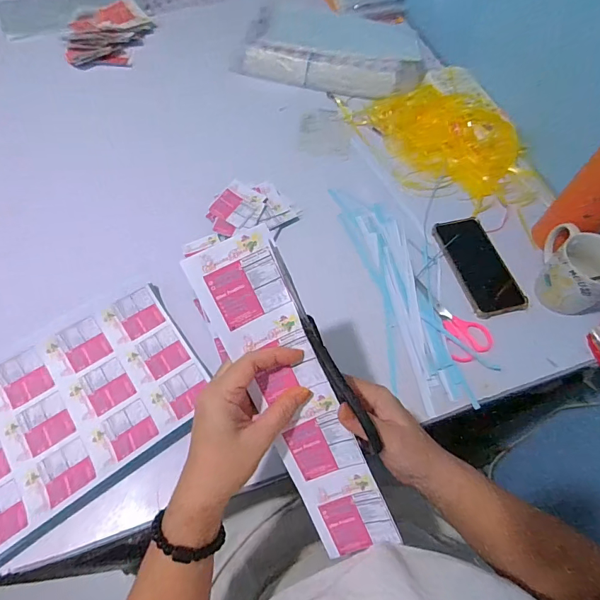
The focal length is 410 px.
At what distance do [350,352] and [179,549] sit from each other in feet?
1.016

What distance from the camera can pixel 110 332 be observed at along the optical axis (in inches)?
20.69

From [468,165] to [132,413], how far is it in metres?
0.665

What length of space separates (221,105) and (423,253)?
1.573 ft

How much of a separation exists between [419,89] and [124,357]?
2.280 ft

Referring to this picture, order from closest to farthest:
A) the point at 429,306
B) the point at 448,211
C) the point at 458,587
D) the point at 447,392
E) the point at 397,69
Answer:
1. the point at 458,587
2. the point at 447,392
3. the point at 429,306
4. the point at 448,211
5. the point at 397,69

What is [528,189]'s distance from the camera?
2.262 ft

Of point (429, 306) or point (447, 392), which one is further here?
point (429, 306)

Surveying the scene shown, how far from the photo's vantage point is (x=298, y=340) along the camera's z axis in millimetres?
342

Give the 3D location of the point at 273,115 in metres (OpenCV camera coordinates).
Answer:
(-0.051, -0.356, 0.790)

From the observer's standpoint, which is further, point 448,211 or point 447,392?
point 448,211

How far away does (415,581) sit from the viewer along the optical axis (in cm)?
29.7

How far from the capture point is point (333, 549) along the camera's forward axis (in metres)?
0.354

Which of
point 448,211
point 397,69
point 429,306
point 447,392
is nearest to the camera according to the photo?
point 447,392

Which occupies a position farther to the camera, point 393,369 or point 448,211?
point 448,211

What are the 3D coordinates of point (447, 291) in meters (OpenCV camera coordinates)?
(0.215, -0.012, 0.595)

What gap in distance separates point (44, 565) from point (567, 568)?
51.1 centimetres

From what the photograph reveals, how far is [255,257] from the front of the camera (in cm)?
33.3

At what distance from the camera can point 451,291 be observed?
59.4 centimetres

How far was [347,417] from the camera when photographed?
31.8 centimetres

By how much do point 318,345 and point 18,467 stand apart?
37.1 cm

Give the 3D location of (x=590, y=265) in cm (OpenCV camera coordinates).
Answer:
(41.8, -4.9, 58.8)

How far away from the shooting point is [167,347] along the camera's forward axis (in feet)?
1.705
